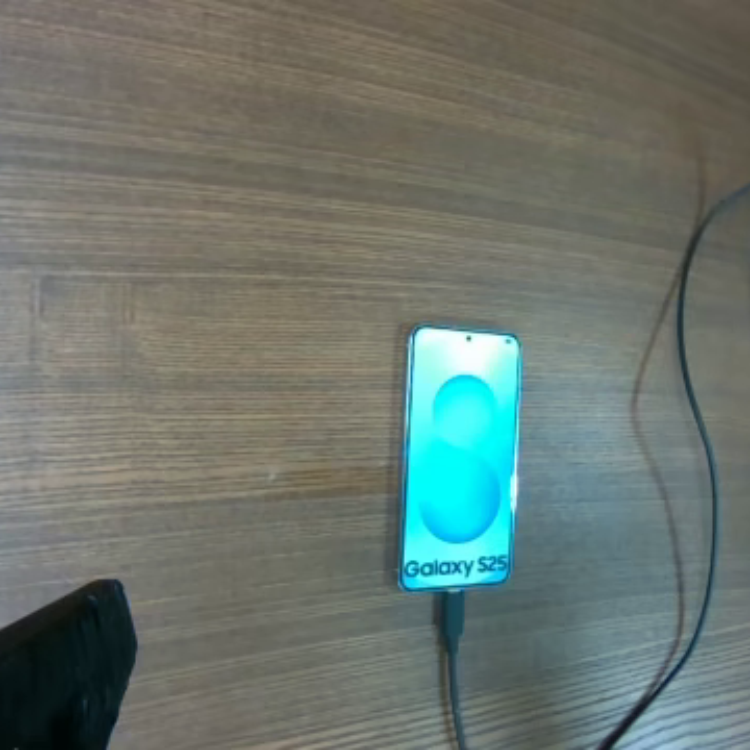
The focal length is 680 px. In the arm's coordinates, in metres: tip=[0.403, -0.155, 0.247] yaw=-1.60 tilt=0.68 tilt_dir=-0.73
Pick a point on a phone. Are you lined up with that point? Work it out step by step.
Phone: pixel (461, 384)
Going straight down, the gripper lands at: (214, 465)
Error right in the image ≈ 0.131 m
Error up in the image ≈ 0.043 m
Image right, in the arm's axes = (cos(yaw), sin(yaw)) = (cos(-1.60), sin(-1.60)) = (-0.029, -1.000)
Image up, in the arm's axes = (-sin(yaw), cos(yaw)) = (1.000, -0.029)
Move = error right × image right + error up × image up = 0.131 × (-0.029, -1.000) + 0.043 × (1.000, -0.029) = (0.039, -0.132) m
Goal = tip + move = (0.403, -0.155) + (0.039, -0.132) = (0.442, -0.287) m
Distance to move = √(0.039² + (-0.132)²) = 0.138 m
Lined up (within 0.02 m)? 0.138 ≥ 0.02, so no
